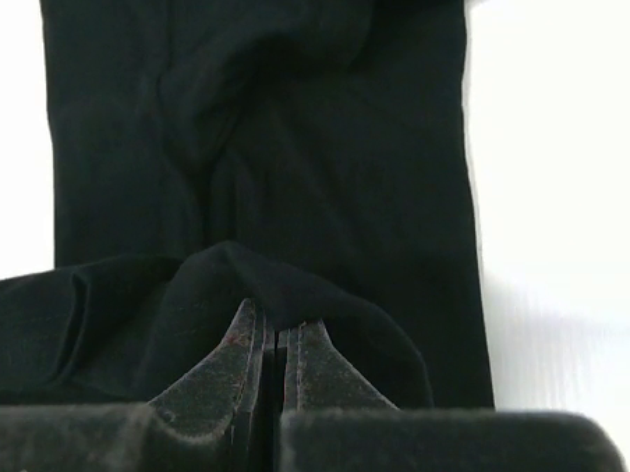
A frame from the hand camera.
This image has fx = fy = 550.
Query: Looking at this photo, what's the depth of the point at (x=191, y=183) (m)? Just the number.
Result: 0.286
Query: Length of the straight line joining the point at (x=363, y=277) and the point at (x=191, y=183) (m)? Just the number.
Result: 0.103
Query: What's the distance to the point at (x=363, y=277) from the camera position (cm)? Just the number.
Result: 25.1
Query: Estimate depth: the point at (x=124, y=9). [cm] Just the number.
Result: 32.3
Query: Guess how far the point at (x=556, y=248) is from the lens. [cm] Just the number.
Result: 23.3
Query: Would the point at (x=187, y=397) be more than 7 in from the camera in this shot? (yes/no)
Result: no
